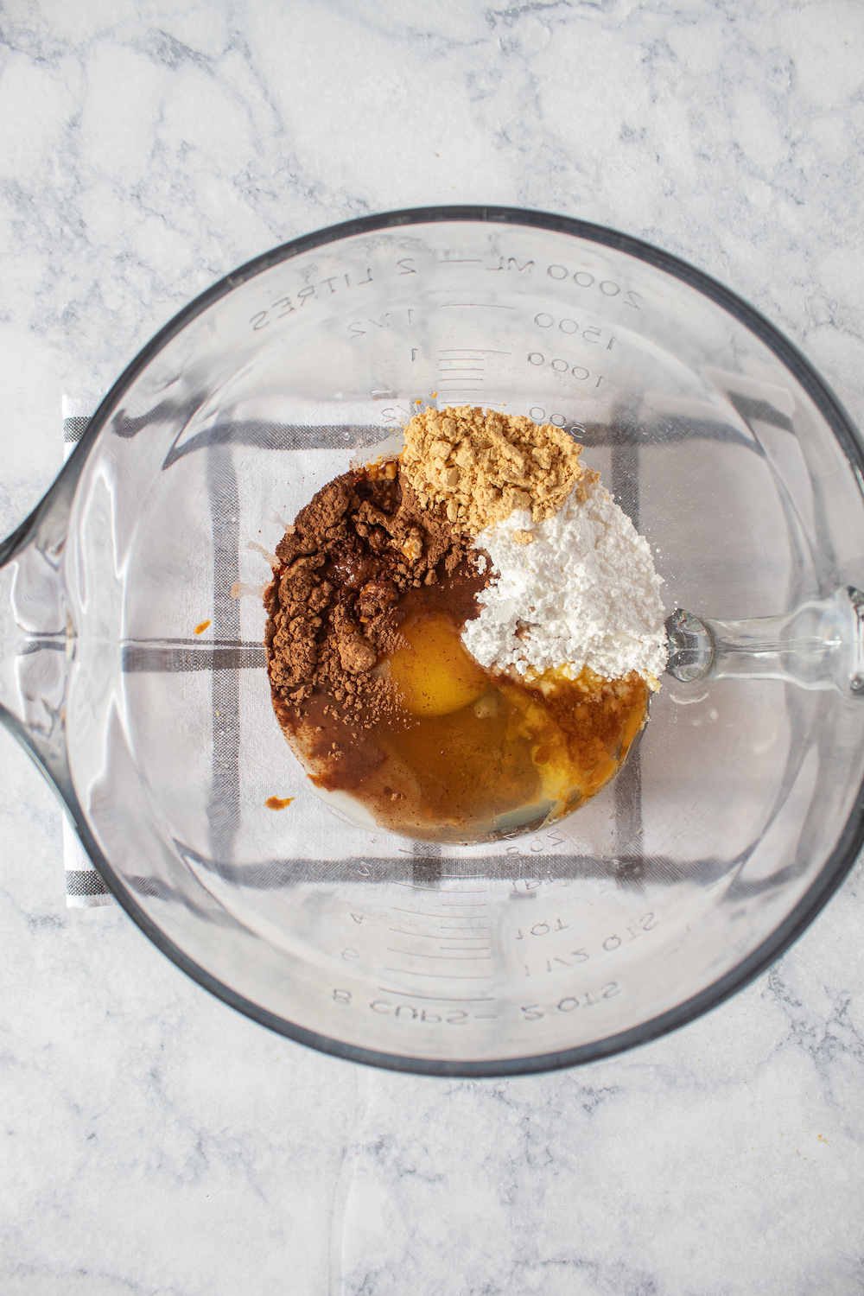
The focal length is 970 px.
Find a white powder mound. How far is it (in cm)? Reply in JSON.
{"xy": [571, 594], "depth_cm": 30.2}
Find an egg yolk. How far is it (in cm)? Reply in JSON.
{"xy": [435, 668], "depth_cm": 32.0}
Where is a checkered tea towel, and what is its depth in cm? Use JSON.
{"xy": [72, 844], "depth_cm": 34.2}
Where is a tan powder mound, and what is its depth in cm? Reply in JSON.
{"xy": [488, 464], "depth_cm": 30.0}
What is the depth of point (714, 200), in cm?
34.9
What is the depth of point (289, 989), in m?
0.291
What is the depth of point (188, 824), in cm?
31.3
